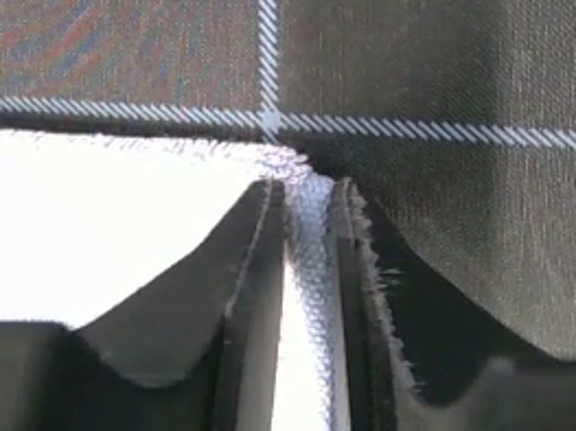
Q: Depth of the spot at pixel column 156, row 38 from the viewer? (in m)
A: 0.152
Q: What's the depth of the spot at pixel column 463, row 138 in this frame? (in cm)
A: 14.3
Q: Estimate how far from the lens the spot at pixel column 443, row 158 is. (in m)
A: 0.145
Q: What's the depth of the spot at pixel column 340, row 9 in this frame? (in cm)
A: 14.1
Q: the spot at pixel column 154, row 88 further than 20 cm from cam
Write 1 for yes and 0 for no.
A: 0
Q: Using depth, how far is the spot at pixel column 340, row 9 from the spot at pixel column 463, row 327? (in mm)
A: 72
